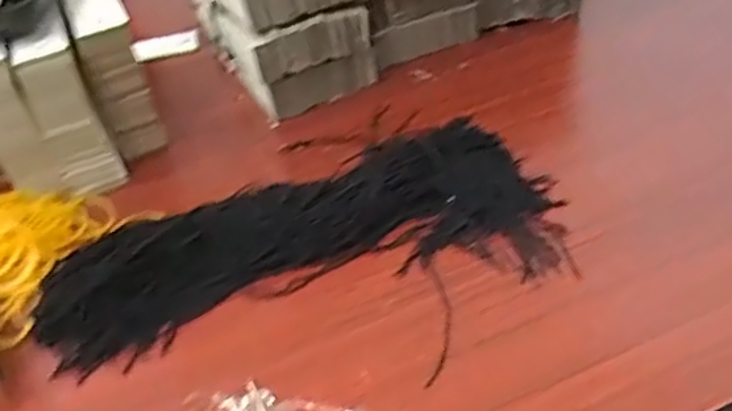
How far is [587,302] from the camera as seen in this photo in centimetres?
40.3

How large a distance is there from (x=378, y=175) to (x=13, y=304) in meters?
0.230

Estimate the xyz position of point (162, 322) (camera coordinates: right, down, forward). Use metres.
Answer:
(-0.114, 0.065, 0.416)

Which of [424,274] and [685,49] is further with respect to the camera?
[685,49]

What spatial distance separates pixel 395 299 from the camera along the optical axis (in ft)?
1.361

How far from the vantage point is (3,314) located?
43.6 centimetres

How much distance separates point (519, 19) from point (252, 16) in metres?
0.241

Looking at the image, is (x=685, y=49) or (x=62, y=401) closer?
(x=62, y=401)

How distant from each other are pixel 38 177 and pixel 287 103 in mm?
180

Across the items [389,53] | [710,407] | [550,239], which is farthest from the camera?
[389,53]

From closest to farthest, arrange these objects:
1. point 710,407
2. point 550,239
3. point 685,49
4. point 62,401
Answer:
1. point 710,407
2. point 62,401
3. point 550,239
4. point 685,49

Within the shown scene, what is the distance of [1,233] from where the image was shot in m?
0.464

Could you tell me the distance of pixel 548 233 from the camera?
0.437 m

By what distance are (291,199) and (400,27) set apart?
205 millimetres

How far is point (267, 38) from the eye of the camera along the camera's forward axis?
51.6cm

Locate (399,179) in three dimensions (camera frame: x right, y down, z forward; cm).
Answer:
(2.1, -1.6, 45.9)

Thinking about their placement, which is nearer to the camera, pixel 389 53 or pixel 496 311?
pixel 496 311

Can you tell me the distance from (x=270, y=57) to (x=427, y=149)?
139 mm

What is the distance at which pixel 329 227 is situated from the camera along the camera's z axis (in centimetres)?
44.1

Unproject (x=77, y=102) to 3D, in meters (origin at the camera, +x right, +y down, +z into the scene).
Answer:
(-0.186, -0.067, 0.477)

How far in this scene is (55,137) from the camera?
489 millimetres

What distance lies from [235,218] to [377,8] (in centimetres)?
21.8

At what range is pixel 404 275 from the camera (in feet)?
1.402
